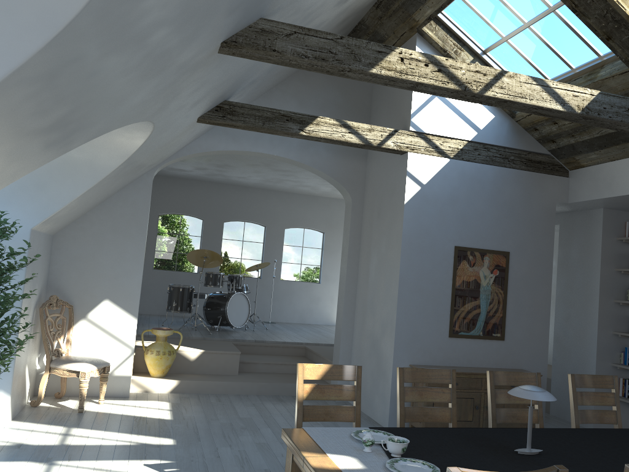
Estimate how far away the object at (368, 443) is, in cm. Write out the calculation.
Edge pixels: (367, 431), (369, 452)
Physical size ≈ 10.7 cm
Size in pixels = √((369 - 367)² + (452 - 431)²) = 21 px
Focal length ≈ 540 px
Depth = focal length · physical size / size in pixels = 540 · 10.7 / 21 = 275.1 cm
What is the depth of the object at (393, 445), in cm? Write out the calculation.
Edge pixels: (381, 443), (409, 443)
Physical size ≈ 14.0 cm
Size in pixels = 409 - 381 = 28 px
Depth = focal length · physical size / size in pixels = 540 · 14.0 / 28 = 270.0 cm
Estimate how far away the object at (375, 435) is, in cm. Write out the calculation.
Edge pixels: (351, 432), (386, 438)
Physical size ≈ 19.4 cm
Size in pixels = √((386 - 351)² + (438 - 432)²) = 36 px
Depth = focal length · physical size / size in pixels = 540 · 19.4 / 36 = 291.0 cm
